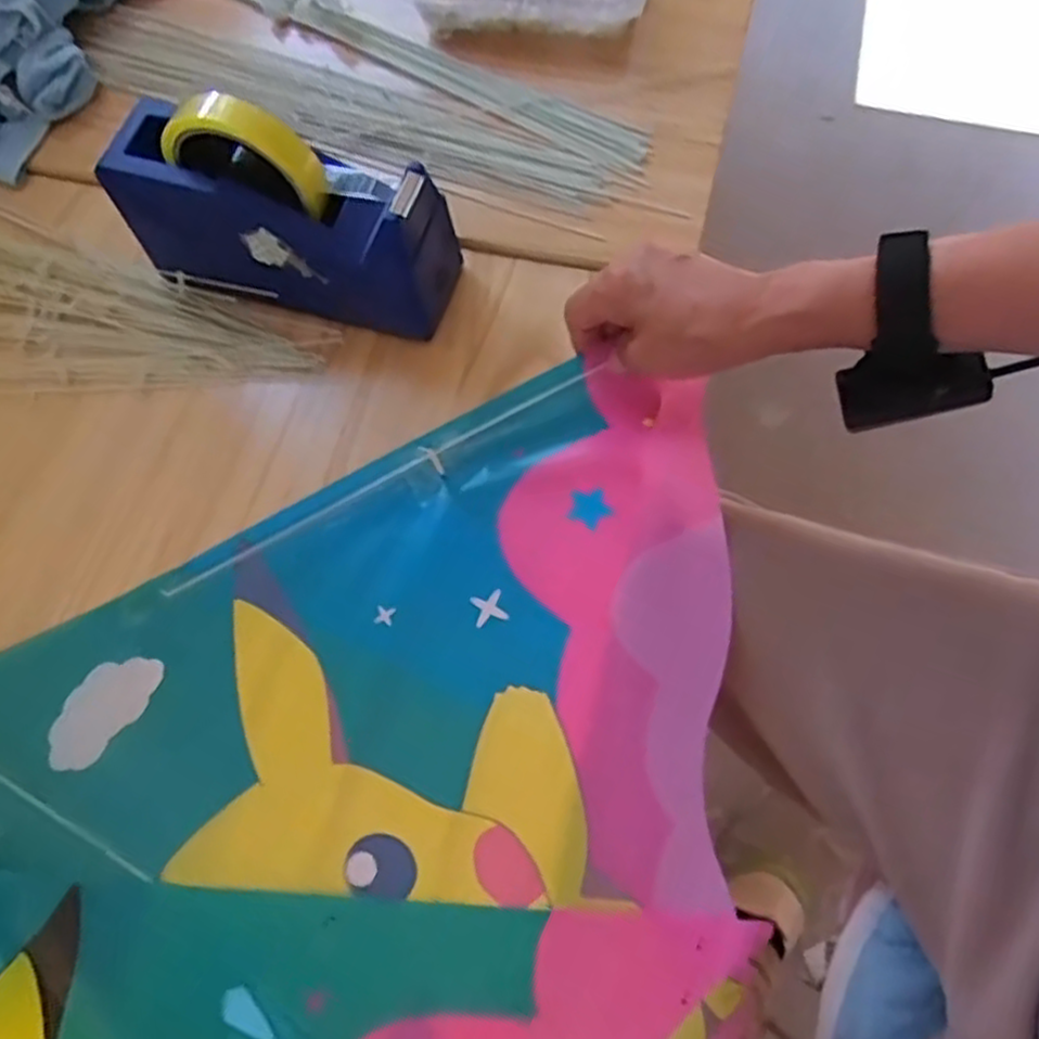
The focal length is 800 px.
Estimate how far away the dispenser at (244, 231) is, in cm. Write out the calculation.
Opposite edges: (94, 171), (463, 264)
Real size ~ 23.5 cm
Apparent size = sqrt((463 - 94)**2 + (264 - 171)**2) = 381 px
Distance = focal length * real size / apparent size = 800 * 23.5 / 381 = 49.3 cm
